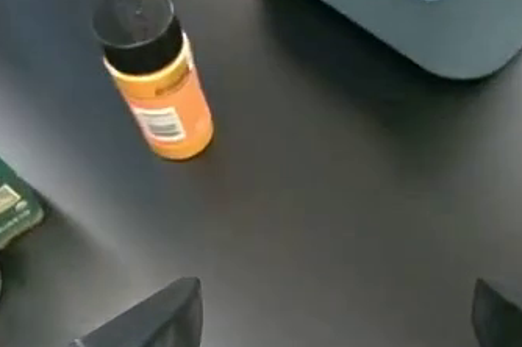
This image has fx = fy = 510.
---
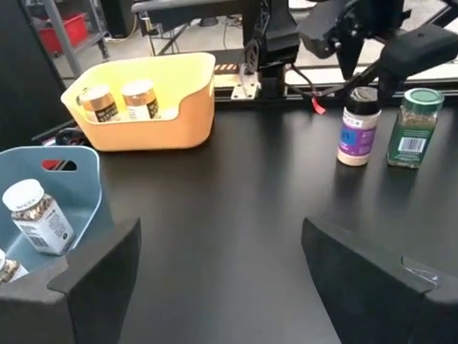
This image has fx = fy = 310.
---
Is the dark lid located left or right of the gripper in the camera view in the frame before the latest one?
Left.
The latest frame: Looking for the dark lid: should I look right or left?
Right.
